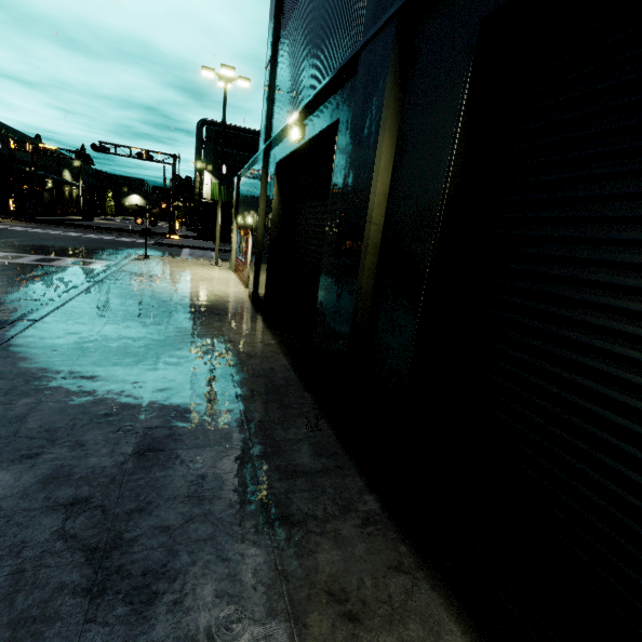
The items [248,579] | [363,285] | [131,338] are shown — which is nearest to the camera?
[248,579]

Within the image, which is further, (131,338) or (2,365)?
(131,338)

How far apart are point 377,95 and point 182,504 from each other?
4734 millimetres

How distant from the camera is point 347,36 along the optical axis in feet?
17.6

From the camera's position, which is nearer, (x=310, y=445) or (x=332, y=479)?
(x=332, y=479)

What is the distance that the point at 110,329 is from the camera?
24.6 ft

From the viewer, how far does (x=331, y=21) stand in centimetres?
607

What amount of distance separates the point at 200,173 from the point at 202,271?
36601 mm

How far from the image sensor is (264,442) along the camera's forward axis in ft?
13.9

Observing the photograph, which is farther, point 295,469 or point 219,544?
point 295,469

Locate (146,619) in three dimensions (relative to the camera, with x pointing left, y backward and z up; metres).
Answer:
(1.12, -2.25, -1.92)

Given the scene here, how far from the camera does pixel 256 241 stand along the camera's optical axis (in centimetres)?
1152

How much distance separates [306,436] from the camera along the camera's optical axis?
448 centimetres

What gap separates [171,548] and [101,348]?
4.84m

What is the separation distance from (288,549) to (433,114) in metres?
4.13

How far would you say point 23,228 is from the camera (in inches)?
1241

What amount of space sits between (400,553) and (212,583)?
152 centimetres

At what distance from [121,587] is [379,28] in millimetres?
5732

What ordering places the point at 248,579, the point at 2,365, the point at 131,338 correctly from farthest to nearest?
the point at 131,338 → the point at 2,365 → the point at 248,579

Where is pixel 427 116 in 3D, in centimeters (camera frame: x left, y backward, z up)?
(-106, -341, 204)

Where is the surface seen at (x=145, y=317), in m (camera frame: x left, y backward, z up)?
(4.39, -8.67, 0.09)

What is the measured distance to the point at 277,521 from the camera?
3124 millimetres

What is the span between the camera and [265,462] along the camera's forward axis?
12.8 feet
